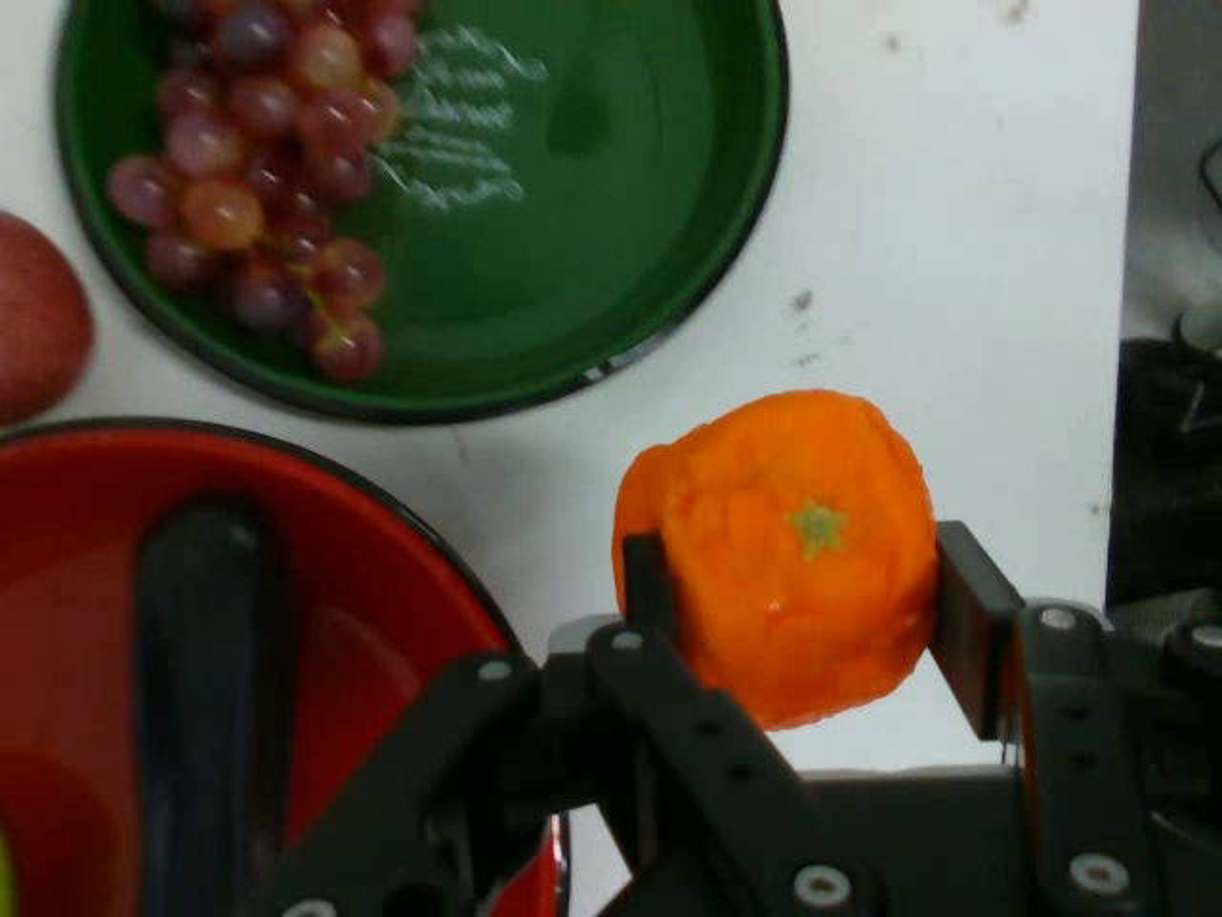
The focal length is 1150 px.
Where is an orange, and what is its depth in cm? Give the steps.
Position in the image: (781, 554)
Opposite edges: (726, 415), (835, 713)
Size in pixels = sqrt((835 - 726)^2 + (713 - 415)^2) = 317 px
True size ≈ 5.2 cm
Depth = focal length * true size / size in pixels = 1150 * 5.2 / 317 = 18.9 cm
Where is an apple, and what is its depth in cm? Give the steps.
Position in the image: (35, 316)
Opposite edges: (46, 237), (46, 409)
Size in pixels = 409 - 237 = 172 px
True size ≈ 5.0 cm
Depth = focal length * true size / size in pixels = 1150 * 5.0 / 172 = 33.4 cm
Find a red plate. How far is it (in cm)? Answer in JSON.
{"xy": [382, 575], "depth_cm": 33.8}
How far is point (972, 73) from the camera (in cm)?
39.8
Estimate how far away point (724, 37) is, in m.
0.381
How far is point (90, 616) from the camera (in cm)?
34.8
